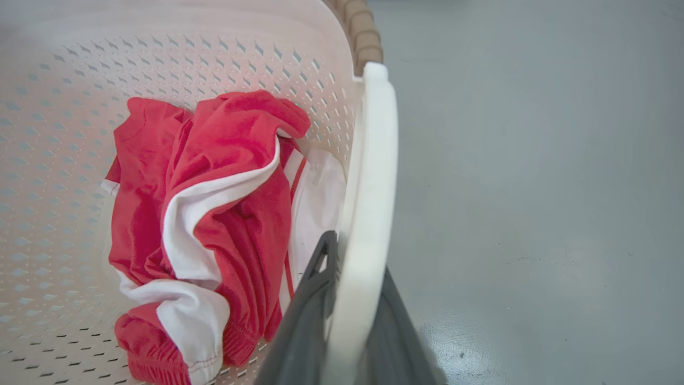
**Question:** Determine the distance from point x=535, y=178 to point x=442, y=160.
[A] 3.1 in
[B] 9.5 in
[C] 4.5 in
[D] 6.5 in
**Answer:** A

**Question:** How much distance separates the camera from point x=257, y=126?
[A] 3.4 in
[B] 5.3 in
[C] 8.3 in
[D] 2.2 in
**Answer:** B

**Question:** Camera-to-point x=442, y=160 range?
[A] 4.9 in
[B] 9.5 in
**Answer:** B

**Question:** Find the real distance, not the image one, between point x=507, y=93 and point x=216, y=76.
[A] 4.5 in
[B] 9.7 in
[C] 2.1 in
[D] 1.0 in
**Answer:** B

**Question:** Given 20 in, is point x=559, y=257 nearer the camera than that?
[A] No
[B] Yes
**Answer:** B

